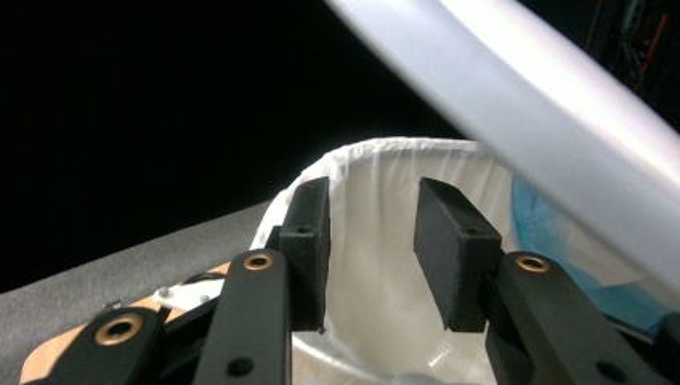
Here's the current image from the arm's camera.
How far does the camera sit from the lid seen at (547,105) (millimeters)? 59
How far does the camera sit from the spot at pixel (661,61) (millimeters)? 1287
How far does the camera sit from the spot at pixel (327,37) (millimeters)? 1100
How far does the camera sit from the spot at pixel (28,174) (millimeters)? 936
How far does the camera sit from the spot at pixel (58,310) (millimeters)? 1149
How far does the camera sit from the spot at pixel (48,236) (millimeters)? 1052
